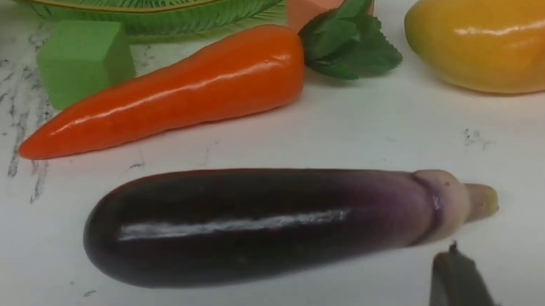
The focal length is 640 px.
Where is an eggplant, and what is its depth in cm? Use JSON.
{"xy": [211, 226], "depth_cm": 23.5}
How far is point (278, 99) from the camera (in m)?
0.317
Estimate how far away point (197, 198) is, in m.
0.242
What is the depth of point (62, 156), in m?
0.316
